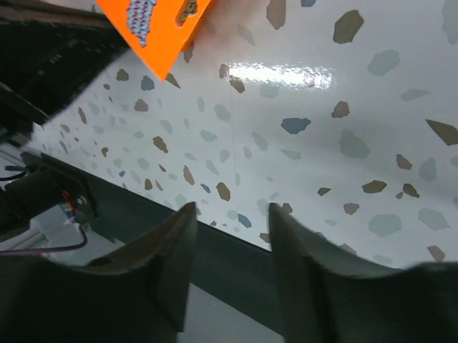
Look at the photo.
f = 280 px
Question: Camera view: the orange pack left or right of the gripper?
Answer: Looks like left.

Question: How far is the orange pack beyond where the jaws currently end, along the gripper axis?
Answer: 7.1 cm forward.

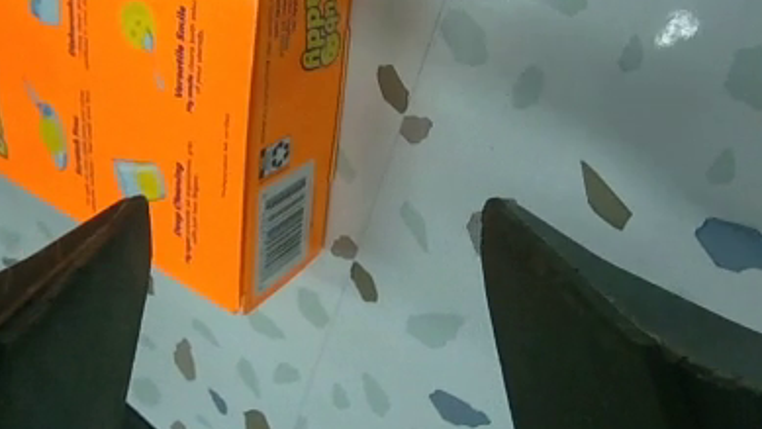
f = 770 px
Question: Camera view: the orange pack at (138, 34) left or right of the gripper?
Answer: Looks like left.

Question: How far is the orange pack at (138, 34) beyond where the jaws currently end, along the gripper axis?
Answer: 6.4 cm forward.

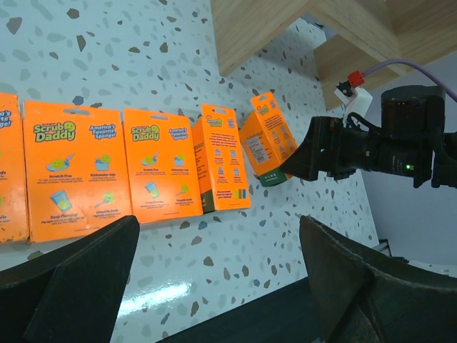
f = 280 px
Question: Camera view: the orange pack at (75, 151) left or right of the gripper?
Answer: Looks like left.

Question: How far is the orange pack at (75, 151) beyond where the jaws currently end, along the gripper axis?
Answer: 14.6 cm forward.

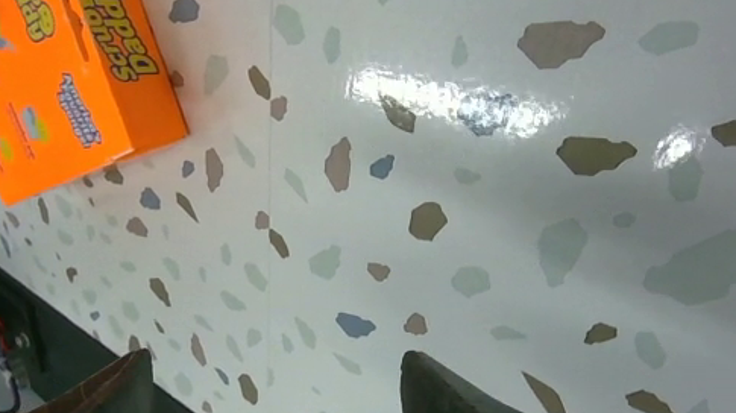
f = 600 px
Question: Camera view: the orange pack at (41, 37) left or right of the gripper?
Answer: Looks like left.

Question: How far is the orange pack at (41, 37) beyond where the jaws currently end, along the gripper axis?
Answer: 15.6 cm forward.

